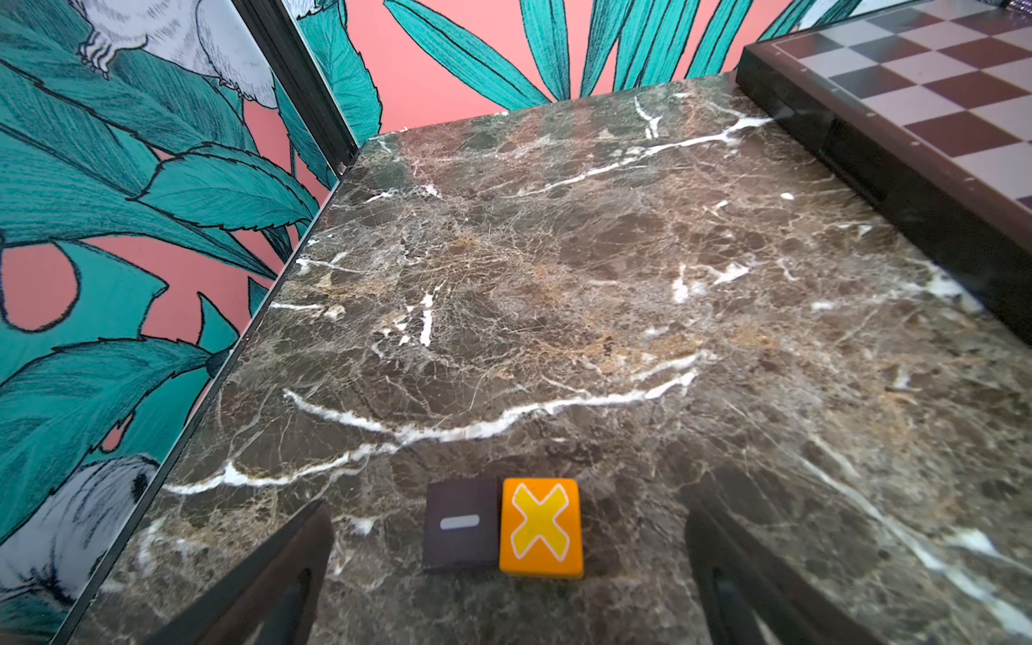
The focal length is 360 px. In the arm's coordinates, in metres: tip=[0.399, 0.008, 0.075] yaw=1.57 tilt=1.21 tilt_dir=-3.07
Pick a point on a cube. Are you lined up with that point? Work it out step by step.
Cube: pixel (539, 549)
Spot straight below the gripper: (530, 551)
Error right in the picture ≈ 0.003 m
Error up in the picture ≈ 0.001 m
Picture right, in the arm's axes = (cos(yaw), sin(yaw)) = (cos(1.57), sin(1.57)) = (0.001, 1.000)
Picture up, in the arm's axes = (-sin(yaw), cos(yaw)) = (-1.000, 0.001)
Move = error right * picture right + error up * picture up = 0.003 * (0.001, 1.000) + 0.001 * (-1.000, 0.001) = (-0.001, 0.003) m
Target = tip + move = (0.399, 0.008) + (-0.001, 0.003) = (0.398, 0.011) m
Length of the move = sqrt((-0.001)^2 + 0.003^2) = 0.003 m
Lined up (within 0.02 m)? 0.003 < 0.02, so yes
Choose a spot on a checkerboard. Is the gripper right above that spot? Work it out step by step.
Checkerboard: pixel (933, 63)
Spot straight below the gripper: (530, 551)
Error right in the picture ≈ 0.262 m
Error up in the picture ≈ 0.223 m
Picture right, in the arm's axes = (cos(yaw), sin(yaw)) = (cos(1.57), sin(1.57)) = (0.001, 1.000)
Picture up, in the arm's axes = (-sin(yaw), cos(yaw)) = (-1.000, 0.001)
Move = error right * picture right + error up * picture up = 0.262 * (0.001, 1.000) + 0.223 * (-1.000, 0.001) = (-0.223, 0.262) m
Target = tip + move = (0.399, 0.008) + (-0.223, 0.262) = (0.176, 0.270) m
Length of the move = sqrt((-0.223)^2 + 0.262^2) = 0.344 m
Lined up (within 0.02 m)? 0.344 >= 0.02, so no
